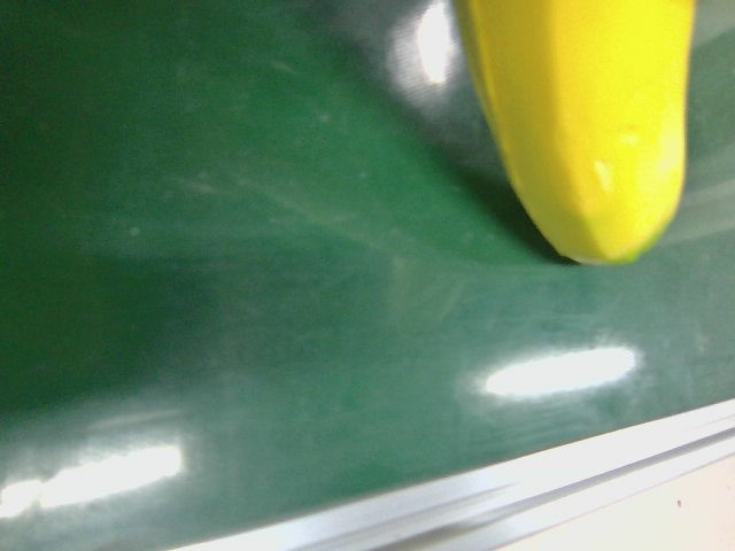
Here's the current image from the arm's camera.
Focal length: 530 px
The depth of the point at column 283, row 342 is 0.108 m.
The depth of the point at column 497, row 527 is 0.127 m.
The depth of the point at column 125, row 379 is 0.091 m.
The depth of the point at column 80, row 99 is 0.097 m.
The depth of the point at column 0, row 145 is 0.089 m.
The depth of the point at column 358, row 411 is 0.113 m.
